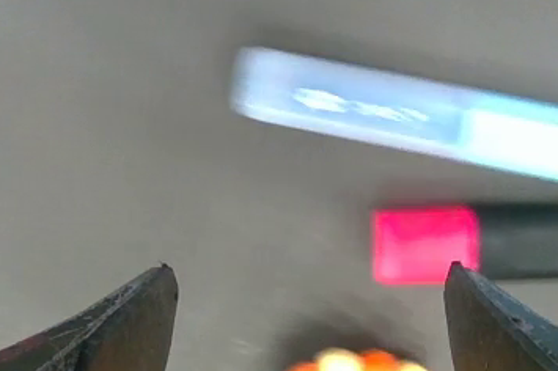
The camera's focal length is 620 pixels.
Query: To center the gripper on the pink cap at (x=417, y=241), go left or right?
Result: Right
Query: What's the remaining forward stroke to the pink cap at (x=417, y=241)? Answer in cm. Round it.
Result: 4 cm
